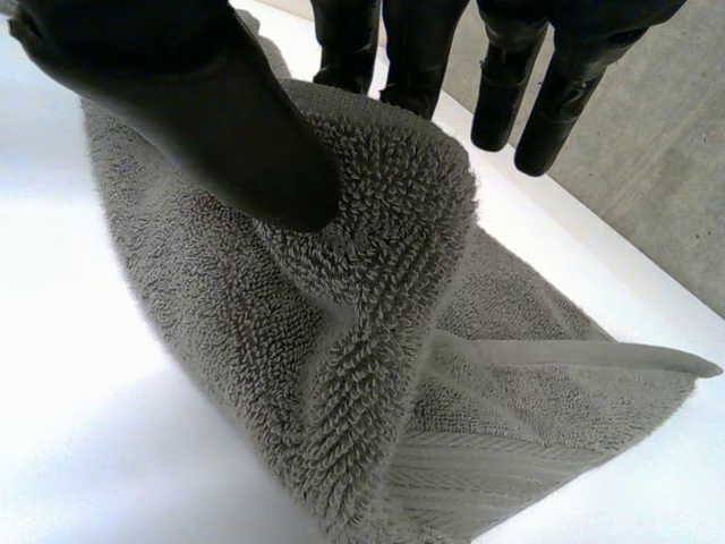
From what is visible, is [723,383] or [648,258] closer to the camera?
[723,383]

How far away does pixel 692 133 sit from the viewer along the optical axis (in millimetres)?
549

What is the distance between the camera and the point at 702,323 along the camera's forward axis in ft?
1.62

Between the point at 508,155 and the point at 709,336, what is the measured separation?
1.159 feet

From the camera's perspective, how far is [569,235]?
531 millimetres

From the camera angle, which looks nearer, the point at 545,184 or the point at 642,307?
the point at 642,307

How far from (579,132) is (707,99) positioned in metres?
0.15

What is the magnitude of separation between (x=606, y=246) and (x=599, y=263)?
6.5 cm

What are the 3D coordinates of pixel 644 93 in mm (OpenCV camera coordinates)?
(379, -232, 587)

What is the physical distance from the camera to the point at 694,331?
469 millimetres

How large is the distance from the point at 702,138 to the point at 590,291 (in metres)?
0.28

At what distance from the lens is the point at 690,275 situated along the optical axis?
1.826 feet

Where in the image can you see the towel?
[339, 339]

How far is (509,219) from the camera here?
49.4 centimetres

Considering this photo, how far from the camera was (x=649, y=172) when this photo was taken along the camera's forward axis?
0.59 metres

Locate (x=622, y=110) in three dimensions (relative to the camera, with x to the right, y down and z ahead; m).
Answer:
(0.363, -0.217, 0.609)

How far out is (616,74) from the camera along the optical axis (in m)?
0.61
